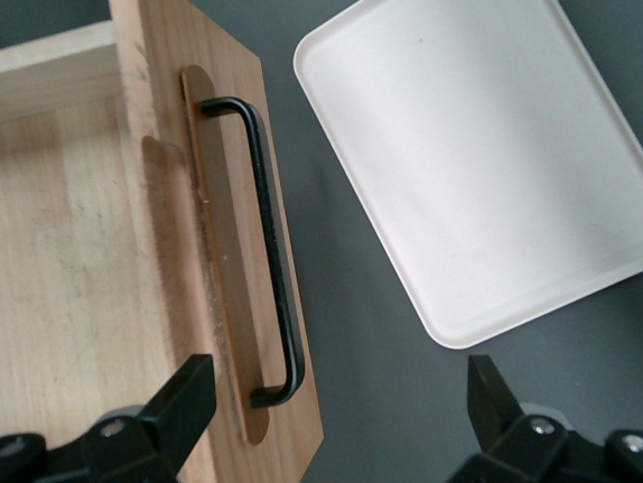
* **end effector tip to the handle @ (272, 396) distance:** 10 centimeters.
